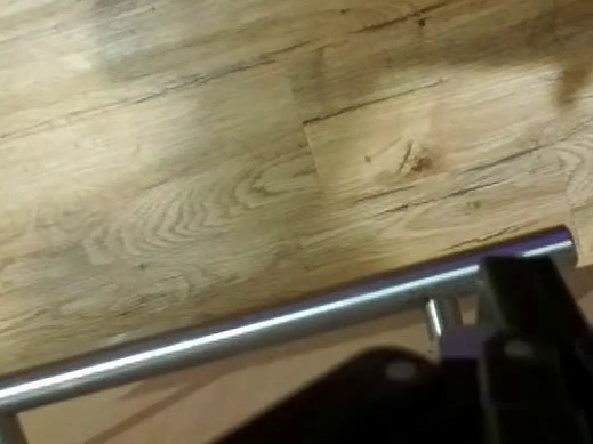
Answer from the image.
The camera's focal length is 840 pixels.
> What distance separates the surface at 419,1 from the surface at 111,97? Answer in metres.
~0.381 metres
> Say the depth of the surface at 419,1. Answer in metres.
~0.942 metres
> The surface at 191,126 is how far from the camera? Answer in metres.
~1.009 metres
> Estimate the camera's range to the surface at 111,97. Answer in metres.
~1.019 metres
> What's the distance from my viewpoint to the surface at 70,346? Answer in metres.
~1.080 metres
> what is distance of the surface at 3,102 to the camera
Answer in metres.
~1.041 metres
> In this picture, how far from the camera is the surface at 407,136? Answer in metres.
~0.970 metres
